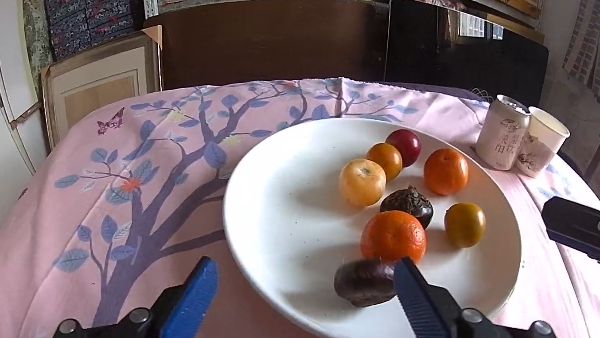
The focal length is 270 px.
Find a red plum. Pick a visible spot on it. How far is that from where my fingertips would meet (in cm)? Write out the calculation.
Where the fingertips would meet: pixel (304, 261), depth ≈ 13.1 cm
Red plum: pixel (404, 147), depth ≈ 26.5 cm
Forward = object depth - fingertip depth = 26.5 - 13.1 = 13.4 cm
Right of the fingertips ≈ 10.3 cm
Down from the fingertips ≈ -7.9 cm
Straight-line distance = √(forward² + right² + down²) = √(13.4² + 10.3² + (-7.9)²) = 18.7 cm
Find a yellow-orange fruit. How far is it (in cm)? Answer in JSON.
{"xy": [465, 225], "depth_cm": 18.5}
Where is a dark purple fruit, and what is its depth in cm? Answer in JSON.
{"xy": [364, 282], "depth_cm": 14.5}
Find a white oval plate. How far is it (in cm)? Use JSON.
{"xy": [291, 209], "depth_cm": 23.5}
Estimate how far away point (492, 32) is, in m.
0.84
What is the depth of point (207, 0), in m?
0.81
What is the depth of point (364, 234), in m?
0.19
